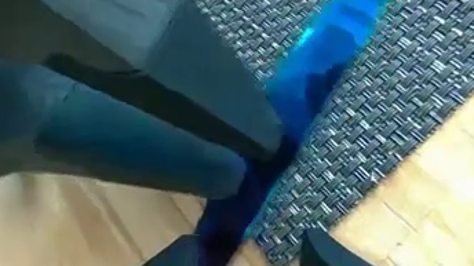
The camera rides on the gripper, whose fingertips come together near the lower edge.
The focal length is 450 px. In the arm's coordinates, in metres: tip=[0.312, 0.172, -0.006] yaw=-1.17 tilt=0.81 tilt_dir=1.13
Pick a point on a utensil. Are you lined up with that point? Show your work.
Utensil: at (221, 247)
Where the gripper would land if lowered straight down: (277, 263)
Gap right in the picture ≈ -0.016 m
Gap up in the picture ≈ 0.004 m
Picture right, in the arm's axes = (cos(yaw), sin(yaw)) = (cos(-1.17), sin(-1.17)) = (0.390, -0.921)
Picture up, in the arm's axes = (-sin(yaw), cos(yaw)) = (0.921, 0.390)
Move = gap right × picture right + gap up × picture up = -0.016 × (0.390, -0.921) + 0.004 × (0.921, 0.390) = (-0.003, 0.016) m
New position = tip + move = (0.312, 0.172) + (-0.003, 0.016) = (0.309, 0.188) m
Length of the move = √((-0.003)² + 0.016²) = 0.016 m
Lined up (within 0.02 m)? 0.016 < 0.02, so yes
